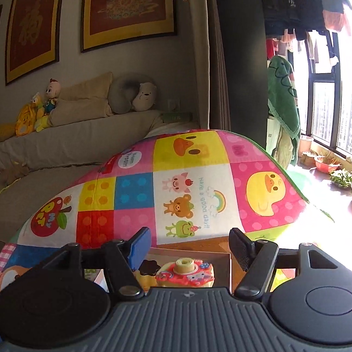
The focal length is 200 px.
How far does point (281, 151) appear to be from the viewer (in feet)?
4.468

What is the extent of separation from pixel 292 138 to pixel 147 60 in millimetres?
1113

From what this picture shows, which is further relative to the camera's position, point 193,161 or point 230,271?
point 193,161

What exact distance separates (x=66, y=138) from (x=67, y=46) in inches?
29.26

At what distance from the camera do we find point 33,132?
118.8 centimetres

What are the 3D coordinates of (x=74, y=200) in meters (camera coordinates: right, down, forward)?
(-0.269, 0.062, 0.483)

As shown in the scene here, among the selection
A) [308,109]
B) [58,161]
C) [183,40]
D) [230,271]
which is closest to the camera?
[230,271]

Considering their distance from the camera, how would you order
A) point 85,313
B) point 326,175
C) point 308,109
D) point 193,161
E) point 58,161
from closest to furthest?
point 85,313 → point 193,161 → point 58,161 → point 326,175 → point 308,109

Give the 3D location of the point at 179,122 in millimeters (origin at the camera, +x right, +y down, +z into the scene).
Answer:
(13, -263, 974)

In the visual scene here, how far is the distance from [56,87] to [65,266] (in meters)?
1.569

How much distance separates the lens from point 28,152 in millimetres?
1217

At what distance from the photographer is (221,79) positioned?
2.395 feet

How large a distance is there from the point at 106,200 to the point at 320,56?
8.789 ft

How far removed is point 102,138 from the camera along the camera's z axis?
3.781 feet

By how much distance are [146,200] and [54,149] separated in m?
1.069

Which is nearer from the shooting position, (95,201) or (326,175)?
(95,201)

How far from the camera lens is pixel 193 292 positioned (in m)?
0.055

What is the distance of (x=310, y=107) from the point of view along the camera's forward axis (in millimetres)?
2462

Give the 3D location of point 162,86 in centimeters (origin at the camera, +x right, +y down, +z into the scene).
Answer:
(-9.0, -58.5, 122.5)

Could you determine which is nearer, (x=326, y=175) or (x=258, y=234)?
(x=258, y=234)

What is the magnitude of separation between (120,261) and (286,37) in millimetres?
2357

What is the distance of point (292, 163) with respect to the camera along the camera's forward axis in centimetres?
143.5

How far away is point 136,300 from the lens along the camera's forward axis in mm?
52
